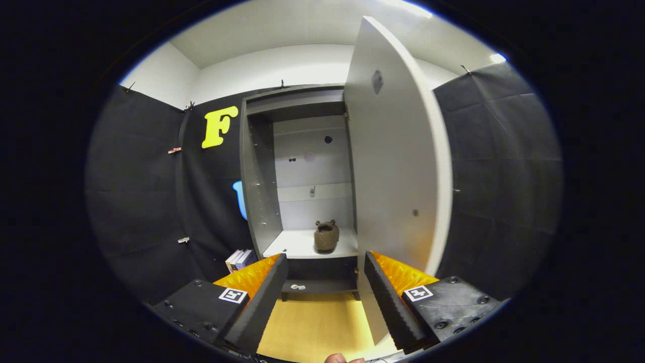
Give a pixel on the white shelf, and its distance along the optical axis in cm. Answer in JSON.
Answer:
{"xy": [298, 244], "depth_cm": 58.9}

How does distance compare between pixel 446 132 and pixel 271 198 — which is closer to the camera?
pixel 271 198

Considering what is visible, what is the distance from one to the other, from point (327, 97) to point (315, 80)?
0.673 m

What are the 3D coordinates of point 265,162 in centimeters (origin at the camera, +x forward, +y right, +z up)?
(62.3, -24.6, 11.9)

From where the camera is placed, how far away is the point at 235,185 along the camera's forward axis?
772mm

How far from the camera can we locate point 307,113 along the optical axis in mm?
587

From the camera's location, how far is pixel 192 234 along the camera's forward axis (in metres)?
0.707

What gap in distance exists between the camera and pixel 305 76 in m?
0.873

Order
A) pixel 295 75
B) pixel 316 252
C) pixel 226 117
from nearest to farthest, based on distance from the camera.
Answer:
1. pixel 316 252
2. pixel 226 117
3. pixel 295 75

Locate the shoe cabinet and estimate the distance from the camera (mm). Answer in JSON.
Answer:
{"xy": [298, 171], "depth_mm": 768}

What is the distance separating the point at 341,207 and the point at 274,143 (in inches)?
18.93

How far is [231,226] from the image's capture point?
31.12 inches

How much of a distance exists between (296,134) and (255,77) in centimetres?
68.5

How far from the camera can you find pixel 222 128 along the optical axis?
0.756 metres

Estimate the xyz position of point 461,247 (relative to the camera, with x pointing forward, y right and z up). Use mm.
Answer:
(688, 817, -416)

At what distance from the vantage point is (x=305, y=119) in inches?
29.25

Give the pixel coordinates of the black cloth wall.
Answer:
(145, 201)

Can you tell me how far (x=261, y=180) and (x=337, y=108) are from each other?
0.411 m

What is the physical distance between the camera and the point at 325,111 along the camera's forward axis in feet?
1.878

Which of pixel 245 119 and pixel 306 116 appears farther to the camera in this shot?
pixel 306 116
